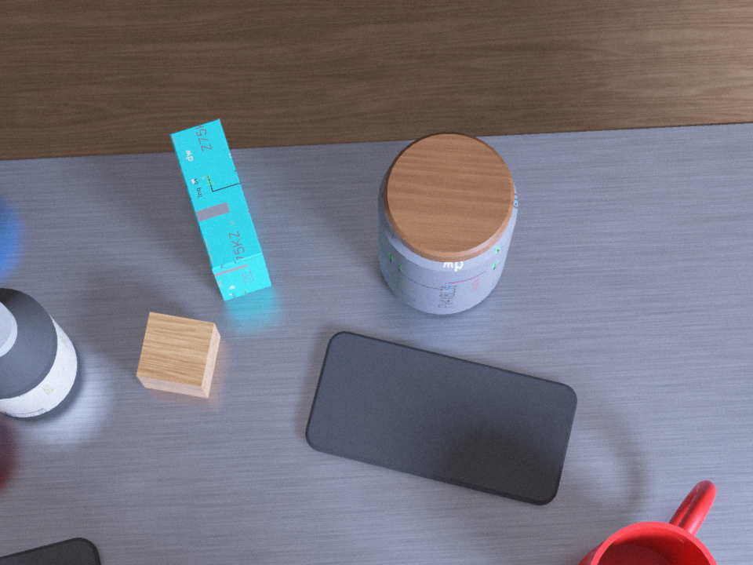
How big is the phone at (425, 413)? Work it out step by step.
True span ≈ 14.6 cm
Edges: (317, 387), (566, 448)
Apparent span = √((566 - 317)² + (448 - 387)²) = 256 px
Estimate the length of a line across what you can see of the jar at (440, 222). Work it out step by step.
True span ≈ 7.2 cm
Edges: (378, 222), (514, 222)
Apparent span = 514 - 378 = 136 px
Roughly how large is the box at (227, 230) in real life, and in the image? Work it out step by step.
True span ≈ 10.4 cm
Edges: (194, 126), (247, 292)
Apparent span = √((247 - 194)² + (292 - 126)²) = 174 px
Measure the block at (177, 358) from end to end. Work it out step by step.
True span ≈ 4.4 cm
Edges: (172, 392), (185, 317)
Apparent span = √((185 - 172)² + (392 - 317)²) = 76 px
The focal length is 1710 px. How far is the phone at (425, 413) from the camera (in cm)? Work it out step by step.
Distance = focal length × true span / apparent span = 1710 × 14.6 / 256 = 97.5 cm
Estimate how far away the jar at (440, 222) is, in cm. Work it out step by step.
Distance = focal length × true span / apparent span = 1710 × 7.2 / 136 = 90.5 cm
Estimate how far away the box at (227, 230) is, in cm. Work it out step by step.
Distance = focal length × true span / apparent span = 1710 × 10.4 / 174 = 102.2 cm
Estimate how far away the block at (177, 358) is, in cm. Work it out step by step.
Distance = focal length × true span / apparent span = 1710 × 4.4 / 76 = 99.0 cm
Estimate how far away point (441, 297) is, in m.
0.952
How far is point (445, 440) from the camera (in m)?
0.972
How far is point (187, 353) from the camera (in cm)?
95.5
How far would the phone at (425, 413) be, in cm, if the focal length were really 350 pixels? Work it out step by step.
Distance = focal length × true span / apparent span = 350 × 14.6 / 256 = 20.0 cm
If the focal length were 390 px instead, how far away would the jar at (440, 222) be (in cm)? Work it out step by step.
Distance = focal length × true span / apparent span = 390 × 7.2 / 136 = 20.6 cm
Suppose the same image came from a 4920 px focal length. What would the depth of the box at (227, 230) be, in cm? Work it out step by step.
Distance = focal length × true span / apparent span = 4920 × 10.4 / 174 = 294.1 cm
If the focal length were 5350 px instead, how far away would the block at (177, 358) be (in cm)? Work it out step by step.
Distance = focal length × true span / apparent span = 5350 × 4.4 / 76 = 309.7 cm
